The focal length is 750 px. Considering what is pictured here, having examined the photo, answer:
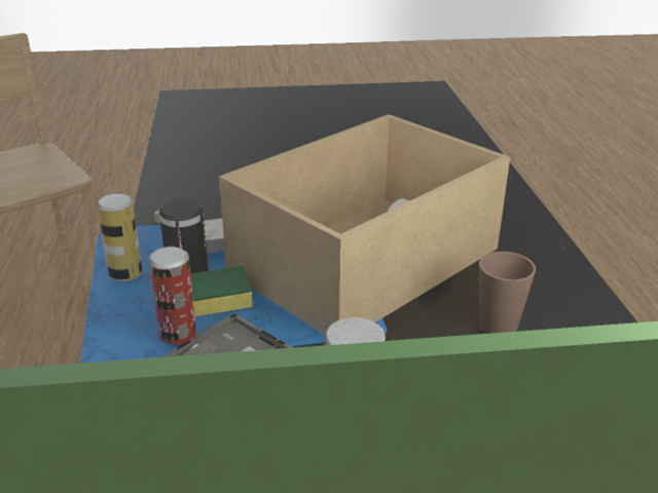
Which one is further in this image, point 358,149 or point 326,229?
point 358,149

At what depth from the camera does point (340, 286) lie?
100.1cm

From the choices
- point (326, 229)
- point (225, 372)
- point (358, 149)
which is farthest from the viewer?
point (358, 149)

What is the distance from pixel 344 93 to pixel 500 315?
1058mm

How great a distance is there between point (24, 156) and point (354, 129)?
1.689 m

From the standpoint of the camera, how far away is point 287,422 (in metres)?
0.536

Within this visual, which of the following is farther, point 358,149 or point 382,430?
point 358,149

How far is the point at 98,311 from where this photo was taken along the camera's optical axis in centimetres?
111.3

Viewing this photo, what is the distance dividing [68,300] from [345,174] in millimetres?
1653

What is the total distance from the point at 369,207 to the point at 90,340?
0.573 meters

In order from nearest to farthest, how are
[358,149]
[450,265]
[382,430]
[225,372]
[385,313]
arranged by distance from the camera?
1. [225,372]
2. [382,430]
3. [385,313]
4. [450,265]
5. [358,149]

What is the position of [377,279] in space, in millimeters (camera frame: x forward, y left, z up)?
(1058, -69, -47)

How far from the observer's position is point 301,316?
3.592ft

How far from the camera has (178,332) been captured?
1029mm

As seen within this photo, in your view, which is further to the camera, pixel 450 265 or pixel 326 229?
pixel 450 265

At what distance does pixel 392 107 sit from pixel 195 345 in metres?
1.021

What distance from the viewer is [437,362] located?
0.524 metres

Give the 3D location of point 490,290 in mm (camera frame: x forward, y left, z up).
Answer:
(1022, -222, -60)

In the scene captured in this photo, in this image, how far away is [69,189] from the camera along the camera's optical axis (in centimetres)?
237.2

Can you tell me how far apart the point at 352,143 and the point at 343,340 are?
0.515 meters

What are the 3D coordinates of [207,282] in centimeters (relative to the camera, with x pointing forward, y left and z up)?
(112.0, 18.3, -5.5)

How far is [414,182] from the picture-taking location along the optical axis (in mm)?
1350

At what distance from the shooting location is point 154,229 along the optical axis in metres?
1.328
